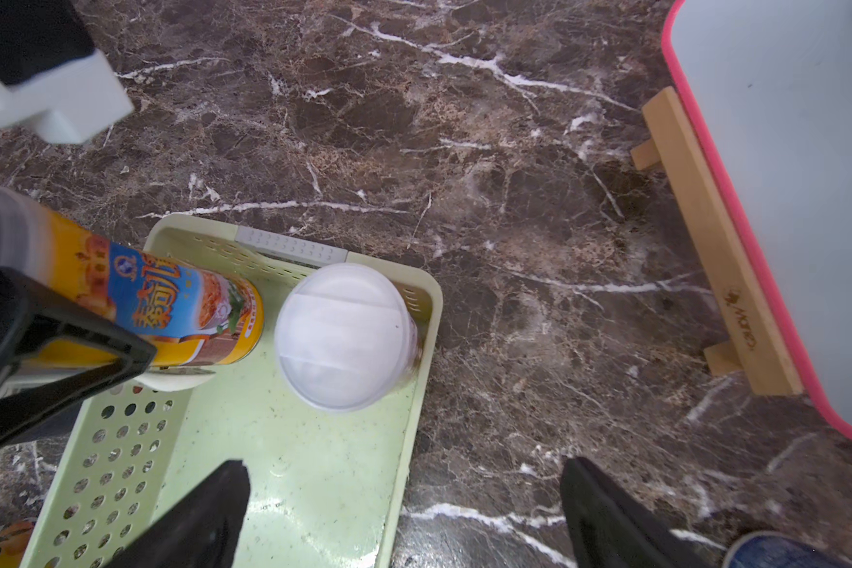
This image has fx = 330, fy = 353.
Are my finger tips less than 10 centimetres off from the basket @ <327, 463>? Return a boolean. False
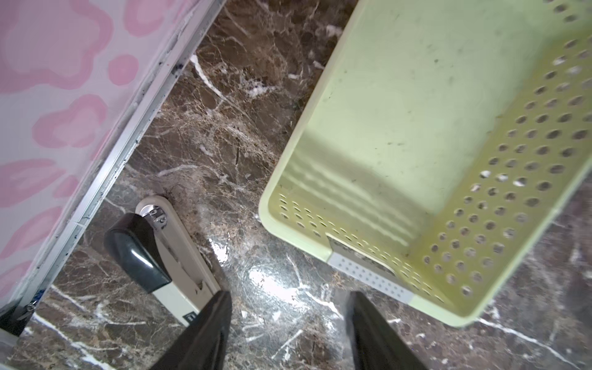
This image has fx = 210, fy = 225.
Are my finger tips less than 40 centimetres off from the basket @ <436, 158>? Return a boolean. True
